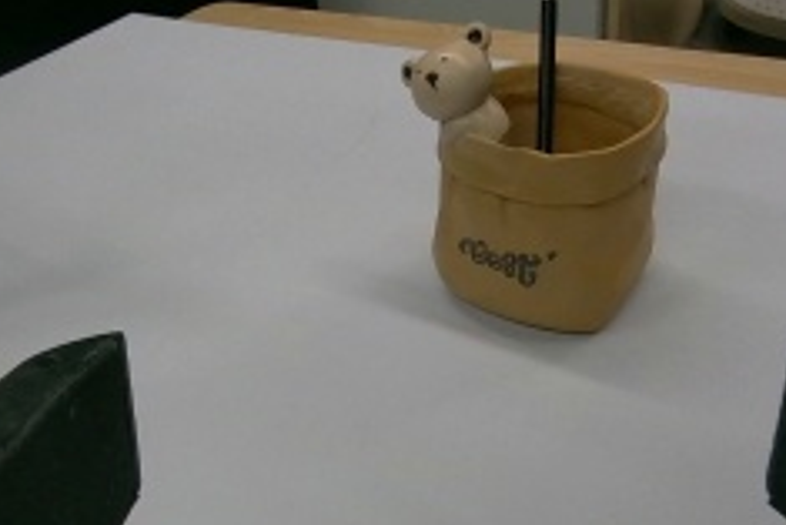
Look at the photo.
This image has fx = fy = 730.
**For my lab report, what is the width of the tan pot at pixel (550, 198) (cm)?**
About 7.4 cm.

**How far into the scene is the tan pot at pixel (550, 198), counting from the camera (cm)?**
About 23.3 cm.

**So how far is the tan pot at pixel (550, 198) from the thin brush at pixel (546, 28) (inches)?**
About 3.1 in.

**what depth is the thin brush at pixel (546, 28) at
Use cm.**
About 26.8 cm.

